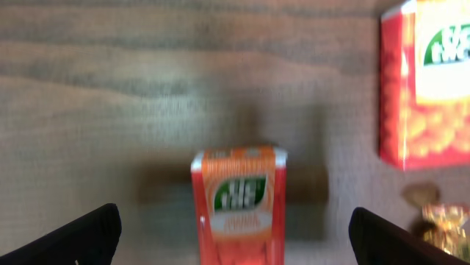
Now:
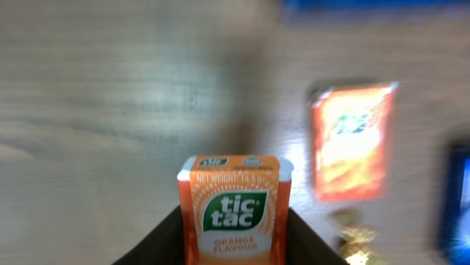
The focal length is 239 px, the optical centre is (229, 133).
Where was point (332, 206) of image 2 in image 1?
[403, 182]
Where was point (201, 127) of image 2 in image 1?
[219, 73]
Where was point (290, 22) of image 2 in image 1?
out of view
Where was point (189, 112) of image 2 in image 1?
[202, 50]
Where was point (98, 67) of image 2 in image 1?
out of view
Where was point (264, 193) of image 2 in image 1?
moved
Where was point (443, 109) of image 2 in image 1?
out of view
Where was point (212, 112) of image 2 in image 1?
[235, 49]
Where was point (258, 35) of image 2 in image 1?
out of view
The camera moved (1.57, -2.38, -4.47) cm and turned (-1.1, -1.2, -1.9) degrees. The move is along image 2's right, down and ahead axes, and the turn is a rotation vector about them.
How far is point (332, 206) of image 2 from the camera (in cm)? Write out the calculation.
Match in image 1: (403, 182)
Lens distortion: small
Without the rotation = (403, 182) rotated by (1.1, 1.2, 1.9) degrees = (408, 184)
Parallax in x = 408 − 332 = 76 px
Pixels from centre = 408 − 229 = 179 px
Depth = (focal length × move right − pixels from centre × move ahead) ÷ parallax = (239 × 1.57 − 179 × (-4.47)) ÷ 76 = (375.23 − (-800.13)) ÷ 76 = 1175.36 ÷ 76 = 15.5 cm
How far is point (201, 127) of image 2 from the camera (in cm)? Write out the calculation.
Match in image 1: (219, 73)
Lens distortion: small
Without the rotation = (219, 73) rotated by (1.1, 1.2, 1.9) degrees = (226, 68)
Parallax in y = 68 − 127 = -59 px
Pixels from centre = 68 − 133 = -65 px
Depth = (focal length × move down − pixels from centre × move ahead) ÷ parallax = (239 × (-2.38) − (-65) × (-4.47)) ÷ (-59) = (-568.82 − 290.55) ÷ (-59) = -859.37 ÷ (-59) = 14.6 cm
